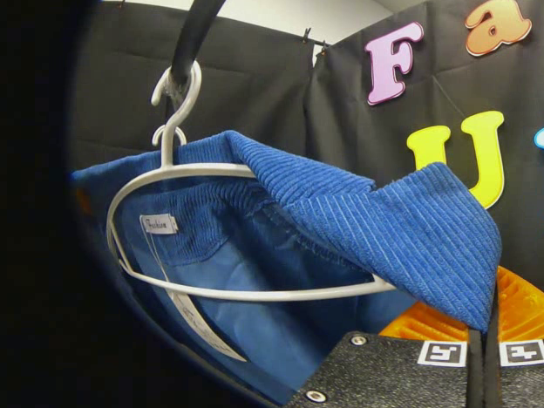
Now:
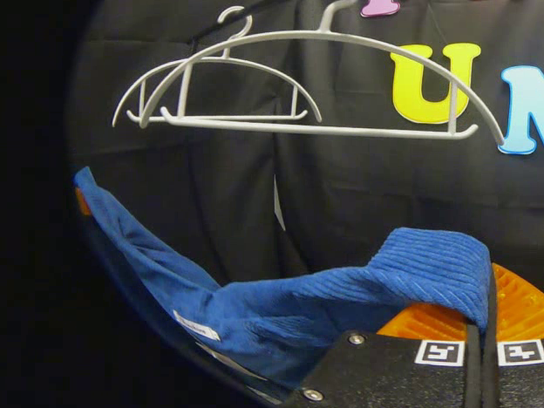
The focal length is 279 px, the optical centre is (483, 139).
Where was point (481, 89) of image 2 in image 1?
[515, 164]
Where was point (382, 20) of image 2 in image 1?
[391, 105]
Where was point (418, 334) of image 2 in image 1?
on the gripper
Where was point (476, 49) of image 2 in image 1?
[497, 116]
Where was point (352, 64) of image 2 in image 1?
[371, 165]
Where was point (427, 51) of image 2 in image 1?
[444, 131]
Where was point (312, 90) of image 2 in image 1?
hidden
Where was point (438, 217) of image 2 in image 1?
hidden
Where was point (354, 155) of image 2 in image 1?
hidden
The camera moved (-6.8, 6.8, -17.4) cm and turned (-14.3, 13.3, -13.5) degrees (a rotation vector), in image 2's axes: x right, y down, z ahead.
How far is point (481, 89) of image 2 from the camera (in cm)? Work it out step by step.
Match in image 1: (515, 164)
Lens distortion: too large to triangulate
Estimated depth ≈ 89.7 cm
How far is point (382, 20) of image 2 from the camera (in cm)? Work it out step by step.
Match in image 1: (391, 105)
Lens distortion: too large to triangulate
Estimated depth ≈ 95.6 cm
